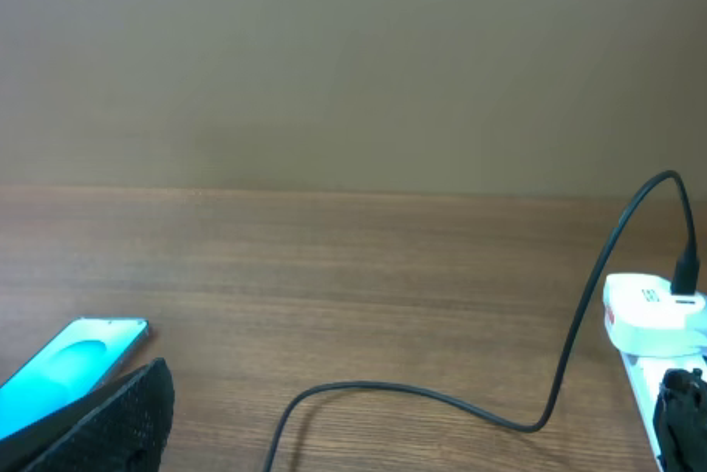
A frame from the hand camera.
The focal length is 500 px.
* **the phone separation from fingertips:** 37.3 centimeters
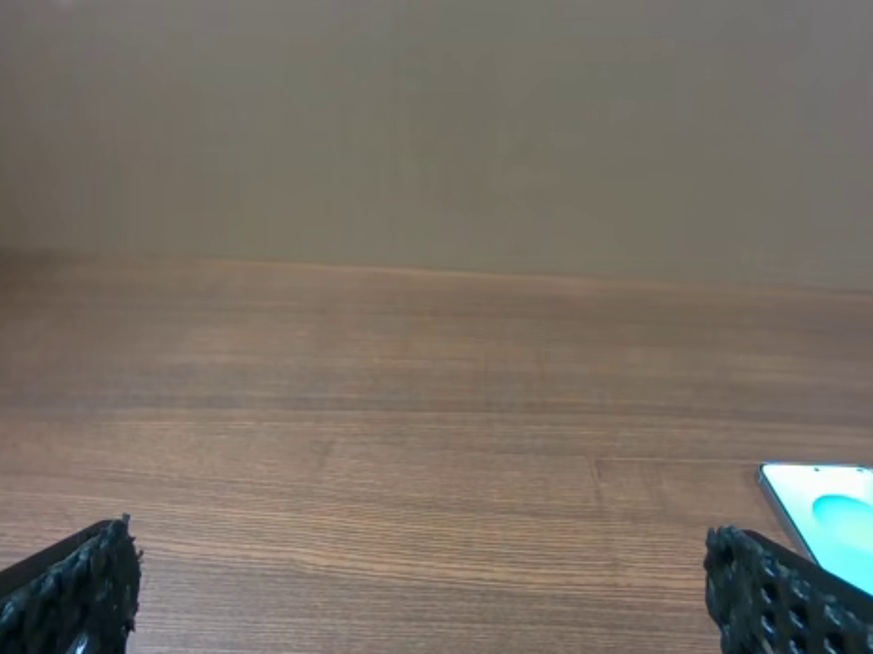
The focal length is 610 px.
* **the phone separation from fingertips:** 34.0 centimeters
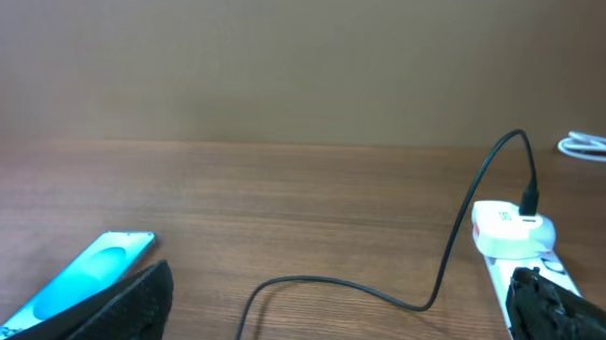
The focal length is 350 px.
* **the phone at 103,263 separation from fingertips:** 37.0 centimeters
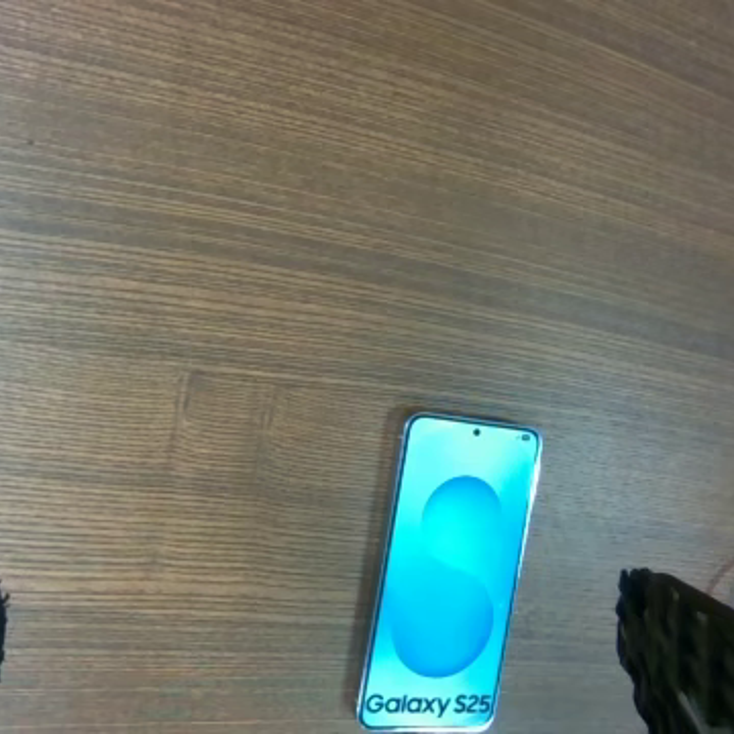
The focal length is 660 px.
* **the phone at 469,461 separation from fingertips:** 21.9 centimeters
